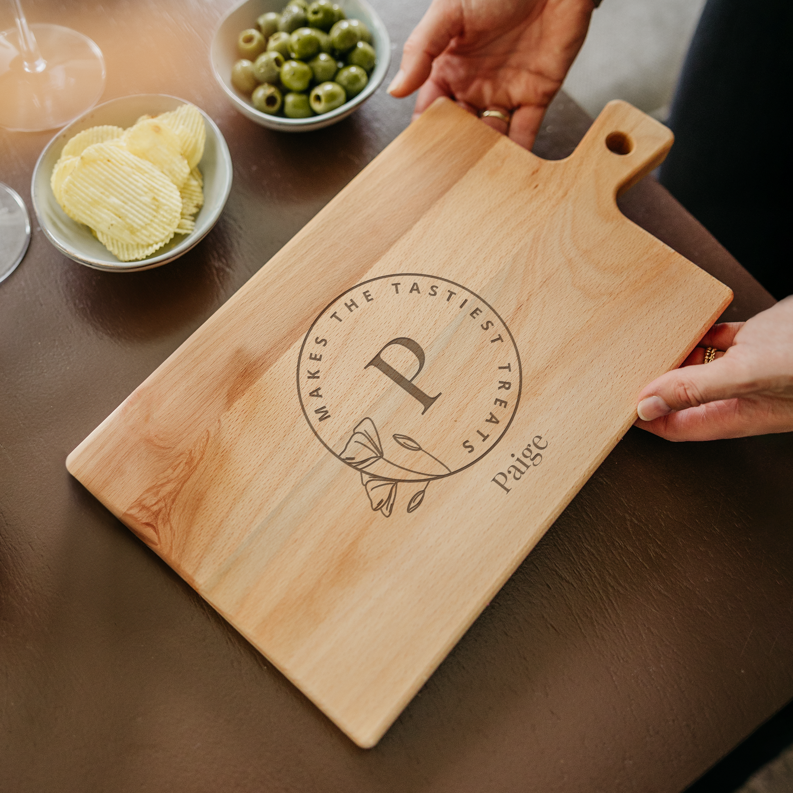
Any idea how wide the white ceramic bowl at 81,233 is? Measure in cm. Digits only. 12.0
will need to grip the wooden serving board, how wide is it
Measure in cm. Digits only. 21.7
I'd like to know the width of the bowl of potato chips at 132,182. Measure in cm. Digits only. 11.9
